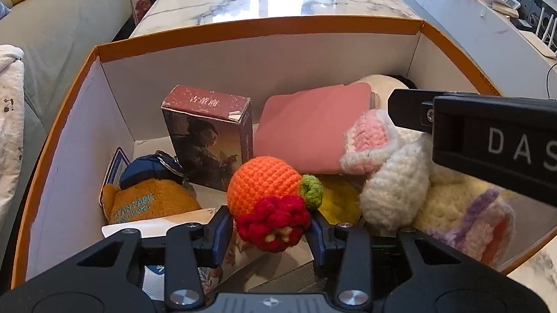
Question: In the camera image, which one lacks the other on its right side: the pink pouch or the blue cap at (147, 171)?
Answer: the pink pouch

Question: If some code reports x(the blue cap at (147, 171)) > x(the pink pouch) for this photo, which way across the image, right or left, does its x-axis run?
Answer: left

